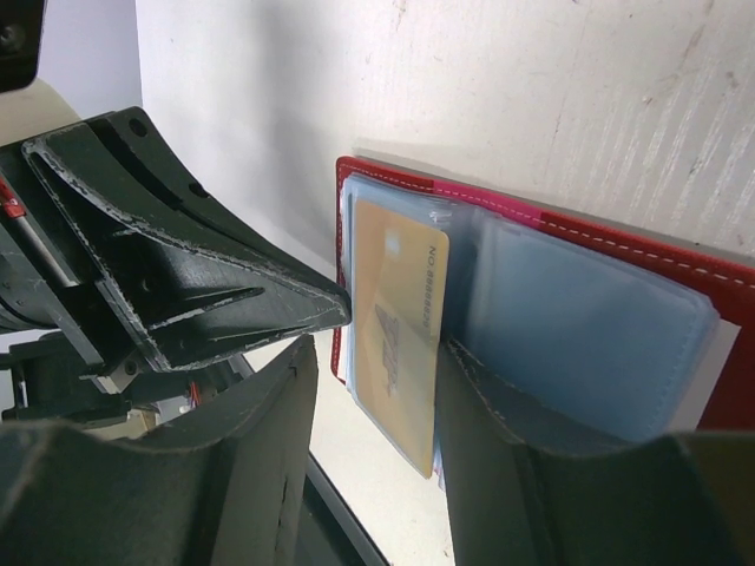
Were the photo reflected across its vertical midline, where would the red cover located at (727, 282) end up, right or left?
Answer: left
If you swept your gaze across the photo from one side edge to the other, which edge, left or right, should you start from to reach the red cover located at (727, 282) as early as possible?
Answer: right
